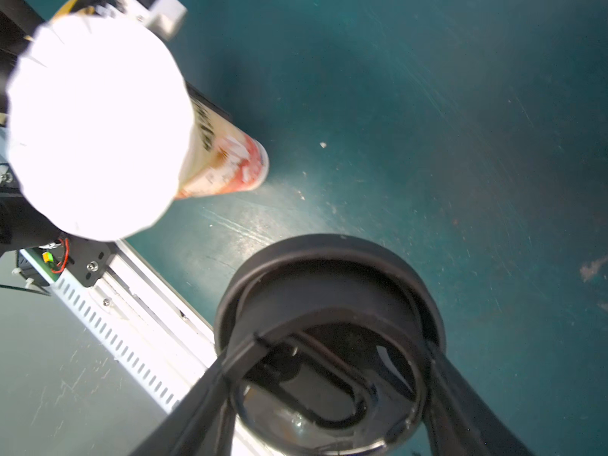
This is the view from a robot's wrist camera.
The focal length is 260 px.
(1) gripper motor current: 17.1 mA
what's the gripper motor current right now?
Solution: the gripper motor current reads 17.1 mA.
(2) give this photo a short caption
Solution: a wrist camera view of a dark gripper over a teal tabletop, with a white-topped container off to one side.
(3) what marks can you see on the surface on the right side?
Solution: it has faint scuffs and small specks, plus a pale pinkish smudge near the right edge.
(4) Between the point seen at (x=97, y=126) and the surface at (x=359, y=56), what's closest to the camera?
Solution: the point seen at (x=97, y=126)
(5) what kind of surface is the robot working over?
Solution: it's a worn, dark teal flat surface, with a pale metal rail along its lower left edge.
